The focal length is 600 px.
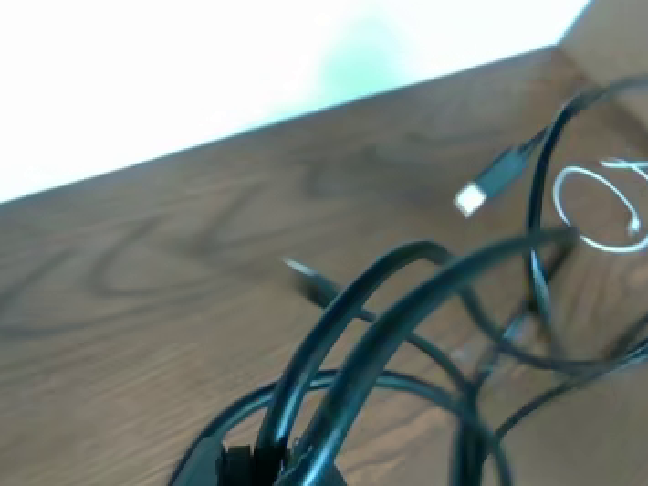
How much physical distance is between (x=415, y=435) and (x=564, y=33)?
0.72 m

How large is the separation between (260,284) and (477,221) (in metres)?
0.27

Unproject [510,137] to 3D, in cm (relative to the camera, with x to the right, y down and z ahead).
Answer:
(23.4, -13.3, 78.5)

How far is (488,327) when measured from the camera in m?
0.59

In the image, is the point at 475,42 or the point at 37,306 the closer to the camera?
the point at 37,306

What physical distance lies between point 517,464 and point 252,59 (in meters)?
0.43

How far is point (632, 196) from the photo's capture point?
804 mm

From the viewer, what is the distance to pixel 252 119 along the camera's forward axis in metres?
0.62

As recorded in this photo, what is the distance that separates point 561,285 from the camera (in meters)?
0.66

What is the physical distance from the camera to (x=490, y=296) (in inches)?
24.33

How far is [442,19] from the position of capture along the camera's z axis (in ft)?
2.28

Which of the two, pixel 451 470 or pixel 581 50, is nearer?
pixel 451 470

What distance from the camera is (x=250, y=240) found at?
0.55m

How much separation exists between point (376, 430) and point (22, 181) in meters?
0.36

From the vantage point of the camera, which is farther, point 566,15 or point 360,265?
point 566,15

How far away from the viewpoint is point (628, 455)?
22.27 inches

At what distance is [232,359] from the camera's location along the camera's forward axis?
479 millimetres

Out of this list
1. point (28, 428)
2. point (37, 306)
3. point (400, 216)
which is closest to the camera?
point (28, 428)

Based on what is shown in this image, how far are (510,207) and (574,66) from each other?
1.207 feet

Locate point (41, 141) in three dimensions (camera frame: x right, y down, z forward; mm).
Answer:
(-228, -82, 458)

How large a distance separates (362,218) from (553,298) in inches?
8.69

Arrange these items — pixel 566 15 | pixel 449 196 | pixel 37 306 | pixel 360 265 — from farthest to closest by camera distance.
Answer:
pixel 566 15 > pixel 449 196 > pixel 360 265 > pixel 37 306

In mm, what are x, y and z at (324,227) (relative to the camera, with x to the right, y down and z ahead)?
(-2, -15, 593)
